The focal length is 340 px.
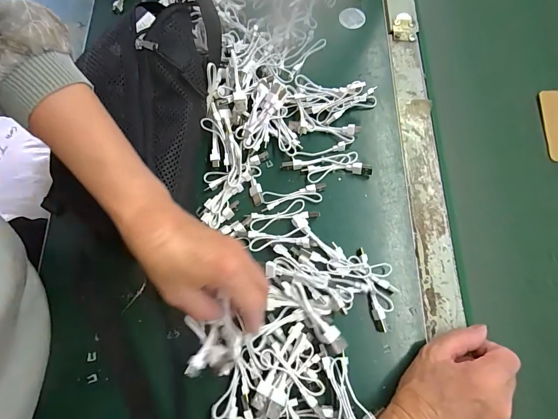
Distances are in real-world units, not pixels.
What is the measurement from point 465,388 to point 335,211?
0.631 feet

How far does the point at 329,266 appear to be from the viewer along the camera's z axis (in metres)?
0.347

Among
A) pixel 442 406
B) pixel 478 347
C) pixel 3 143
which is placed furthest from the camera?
pixel 3 143

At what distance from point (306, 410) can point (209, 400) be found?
9.1 centimetres

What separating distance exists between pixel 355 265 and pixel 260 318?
114mm

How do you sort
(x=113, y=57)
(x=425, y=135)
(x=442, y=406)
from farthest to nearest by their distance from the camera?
(x=425, y=135) > (x=113, y=57) > (x=442, y=406)

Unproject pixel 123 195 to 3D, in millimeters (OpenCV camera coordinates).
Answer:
(-117, -10, 253)

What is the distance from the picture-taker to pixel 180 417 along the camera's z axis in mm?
314

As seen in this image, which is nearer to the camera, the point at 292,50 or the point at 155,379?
the point at 155,379

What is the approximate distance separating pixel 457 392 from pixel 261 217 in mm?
230

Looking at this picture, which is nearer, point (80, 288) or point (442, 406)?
point (442, 406)

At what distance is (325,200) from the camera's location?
0.377 meters

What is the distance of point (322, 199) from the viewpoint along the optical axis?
0.374 meters

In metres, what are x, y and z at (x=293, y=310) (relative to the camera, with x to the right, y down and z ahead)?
(0.014, 0.099, 0.337)

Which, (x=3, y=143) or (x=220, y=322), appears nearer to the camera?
(x=220, y=322)

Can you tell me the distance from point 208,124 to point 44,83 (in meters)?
0.161

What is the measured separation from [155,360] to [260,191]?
19.8cm

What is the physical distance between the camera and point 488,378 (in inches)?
10.92

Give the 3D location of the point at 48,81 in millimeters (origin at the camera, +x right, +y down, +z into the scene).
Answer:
(-180, -100, 261)

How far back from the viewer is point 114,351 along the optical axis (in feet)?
1.098

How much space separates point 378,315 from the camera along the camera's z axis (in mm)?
331

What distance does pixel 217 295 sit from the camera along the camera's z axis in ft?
1.008

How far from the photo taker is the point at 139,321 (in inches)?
13.41
